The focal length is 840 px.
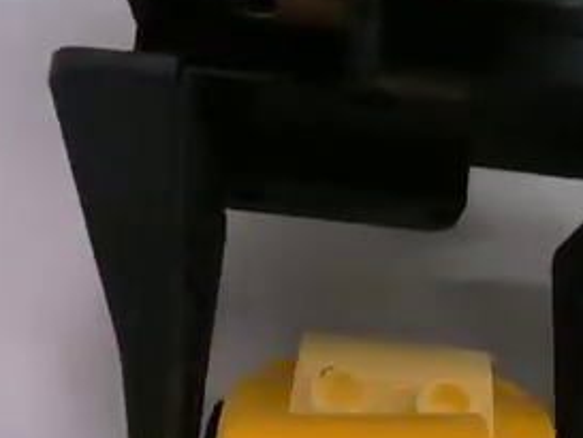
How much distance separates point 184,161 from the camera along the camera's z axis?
4.87 inches

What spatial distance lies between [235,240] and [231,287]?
16 mm

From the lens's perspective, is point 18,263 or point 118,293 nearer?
point 118,293

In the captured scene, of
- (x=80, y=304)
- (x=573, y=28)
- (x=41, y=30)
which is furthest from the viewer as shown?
(x=41, y=30)

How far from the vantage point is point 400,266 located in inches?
8.04

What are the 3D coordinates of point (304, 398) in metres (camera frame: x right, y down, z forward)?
(0.002, 0.026, 0.118)

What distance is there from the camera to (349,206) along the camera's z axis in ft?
0.513

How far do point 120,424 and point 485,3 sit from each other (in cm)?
10.8

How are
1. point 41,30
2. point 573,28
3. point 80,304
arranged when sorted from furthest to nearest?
1. point 41,30
2. point 80,304
3. point 573,28

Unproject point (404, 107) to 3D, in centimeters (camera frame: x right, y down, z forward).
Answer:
(1.7, -1.7, 13.0)

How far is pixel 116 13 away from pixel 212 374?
0.499 ft

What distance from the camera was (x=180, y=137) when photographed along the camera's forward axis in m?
0.123

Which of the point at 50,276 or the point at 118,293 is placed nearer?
the point at 118,293

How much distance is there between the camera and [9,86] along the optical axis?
0.846ft

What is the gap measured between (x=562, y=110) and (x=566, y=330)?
0.152 ft

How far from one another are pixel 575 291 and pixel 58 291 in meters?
0.117

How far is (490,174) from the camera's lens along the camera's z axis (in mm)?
230

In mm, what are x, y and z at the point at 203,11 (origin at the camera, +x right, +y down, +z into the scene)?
(-13, -32, 137)

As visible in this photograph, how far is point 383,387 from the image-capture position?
121mm

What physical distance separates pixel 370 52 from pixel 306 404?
0.169 ft

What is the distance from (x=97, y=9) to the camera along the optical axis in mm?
290

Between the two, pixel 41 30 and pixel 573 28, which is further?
pixel 41 30

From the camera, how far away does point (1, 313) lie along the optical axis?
0.193 meters
